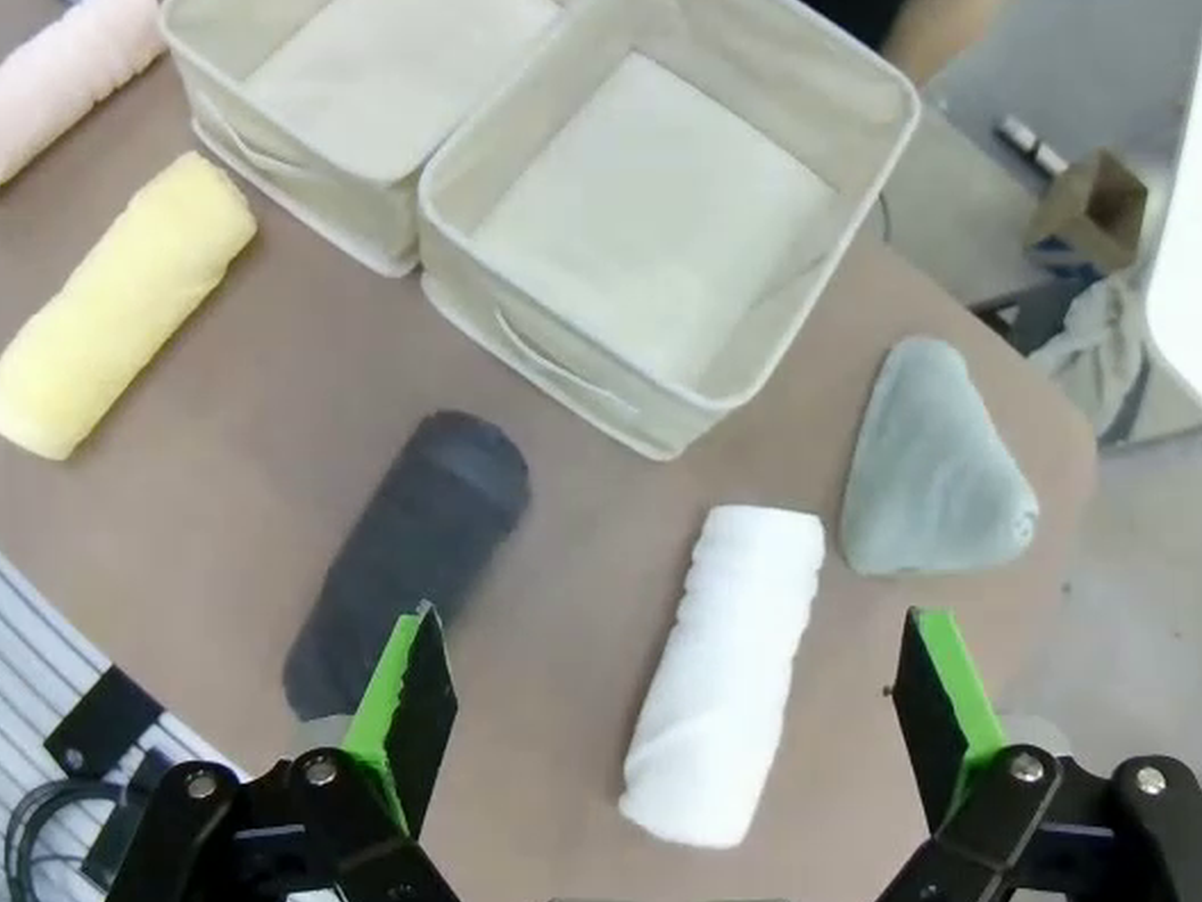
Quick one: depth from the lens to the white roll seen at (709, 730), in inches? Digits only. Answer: 18.2
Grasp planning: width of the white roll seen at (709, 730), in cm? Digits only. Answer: 8.0
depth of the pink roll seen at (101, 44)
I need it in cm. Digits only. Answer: 47.0
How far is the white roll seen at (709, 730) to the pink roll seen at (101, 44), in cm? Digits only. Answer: 63.3
